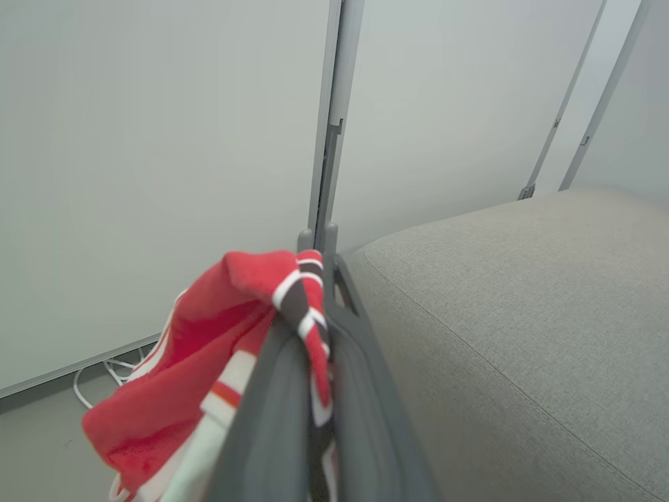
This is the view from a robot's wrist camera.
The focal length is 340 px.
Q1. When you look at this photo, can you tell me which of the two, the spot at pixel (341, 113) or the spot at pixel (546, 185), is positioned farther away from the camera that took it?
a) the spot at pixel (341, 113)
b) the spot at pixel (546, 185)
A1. b)

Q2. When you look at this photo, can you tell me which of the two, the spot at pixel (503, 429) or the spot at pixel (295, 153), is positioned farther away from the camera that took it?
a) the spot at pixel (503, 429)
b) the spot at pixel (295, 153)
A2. b)

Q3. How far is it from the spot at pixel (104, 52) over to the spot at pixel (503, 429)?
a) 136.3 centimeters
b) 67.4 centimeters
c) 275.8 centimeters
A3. b)

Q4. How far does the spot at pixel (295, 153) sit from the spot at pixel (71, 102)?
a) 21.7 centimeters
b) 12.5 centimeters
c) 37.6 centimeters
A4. c)

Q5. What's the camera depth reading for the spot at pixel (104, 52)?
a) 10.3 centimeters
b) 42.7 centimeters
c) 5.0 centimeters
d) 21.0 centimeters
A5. b)

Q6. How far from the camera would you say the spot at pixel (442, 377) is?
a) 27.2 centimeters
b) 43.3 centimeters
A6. b)

